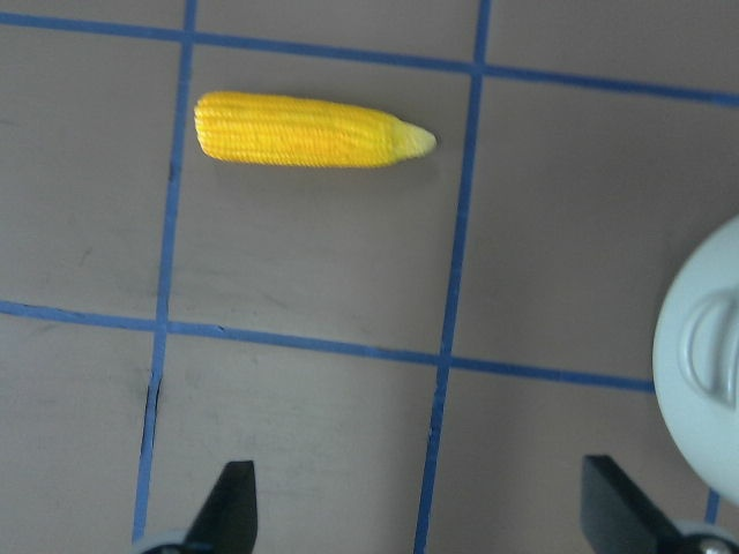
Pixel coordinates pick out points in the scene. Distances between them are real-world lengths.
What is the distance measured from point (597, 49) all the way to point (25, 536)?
2.082 feet

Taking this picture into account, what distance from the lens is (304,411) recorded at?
44.7 cm

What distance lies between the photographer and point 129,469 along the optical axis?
0.446 meters

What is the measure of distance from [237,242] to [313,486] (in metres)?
0.214

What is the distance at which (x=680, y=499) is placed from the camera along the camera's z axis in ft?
1.460

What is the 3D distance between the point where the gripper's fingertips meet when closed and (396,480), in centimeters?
30.6

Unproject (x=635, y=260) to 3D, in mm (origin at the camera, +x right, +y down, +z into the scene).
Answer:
(221, -13, 451)

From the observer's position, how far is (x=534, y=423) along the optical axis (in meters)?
0.447

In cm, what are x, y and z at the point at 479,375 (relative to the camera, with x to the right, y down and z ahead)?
(8.8, 8.3, 44.8)

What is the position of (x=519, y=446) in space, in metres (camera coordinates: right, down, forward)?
(0.121, 0.142, 0.446)

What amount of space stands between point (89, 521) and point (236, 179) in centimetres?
31.2

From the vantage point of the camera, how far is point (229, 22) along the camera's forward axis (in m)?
0.457

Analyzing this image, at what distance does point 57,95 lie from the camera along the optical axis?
454 mm

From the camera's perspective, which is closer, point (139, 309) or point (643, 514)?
point (643, 514)

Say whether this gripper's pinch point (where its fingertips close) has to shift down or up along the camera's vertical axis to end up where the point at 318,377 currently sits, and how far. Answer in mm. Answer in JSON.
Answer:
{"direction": "down", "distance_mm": 27}

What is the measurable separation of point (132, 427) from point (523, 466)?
32.9 cm

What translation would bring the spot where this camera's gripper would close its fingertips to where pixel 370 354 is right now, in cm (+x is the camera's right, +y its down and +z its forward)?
(-1.6, 0.8, 28.7)

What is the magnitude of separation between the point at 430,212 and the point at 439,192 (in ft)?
0.063

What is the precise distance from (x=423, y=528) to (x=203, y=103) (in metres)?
0.387

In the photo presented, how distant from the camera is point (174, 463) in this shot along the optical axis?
446 mm

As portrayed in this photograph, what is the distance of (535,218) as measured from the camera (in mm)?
451

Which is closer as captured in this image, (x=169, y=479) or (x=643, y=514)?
(x=643, y=514)

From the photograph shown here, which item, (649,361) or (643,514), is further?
(649,361)

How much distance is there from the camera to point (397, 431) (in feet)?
1.465

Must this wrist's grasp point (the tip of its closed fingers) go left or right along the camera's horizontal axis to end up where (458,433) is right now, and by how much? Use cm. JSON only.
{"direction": "right", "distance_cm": 5.9}
